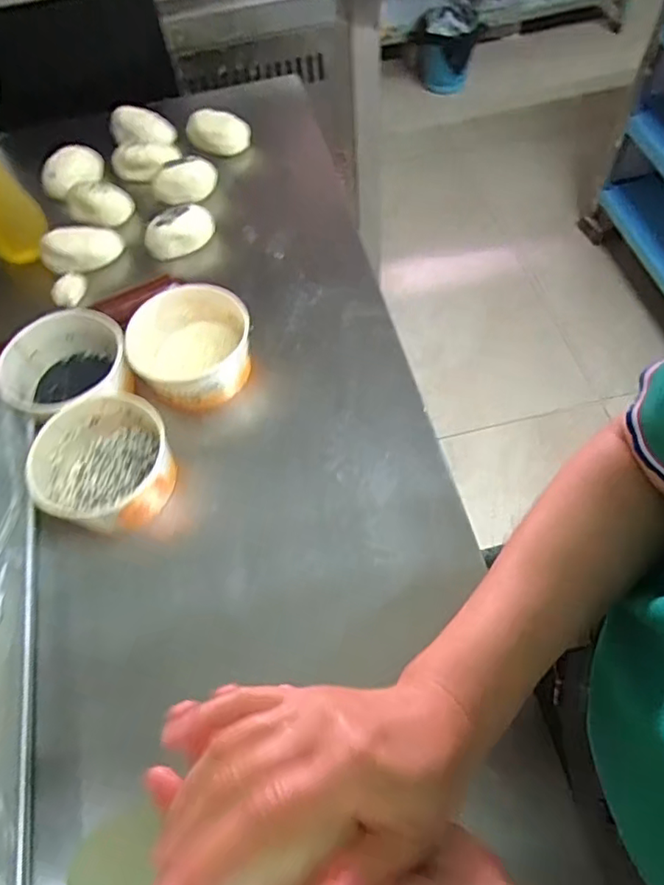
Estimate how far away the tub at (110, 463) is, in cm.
58.5
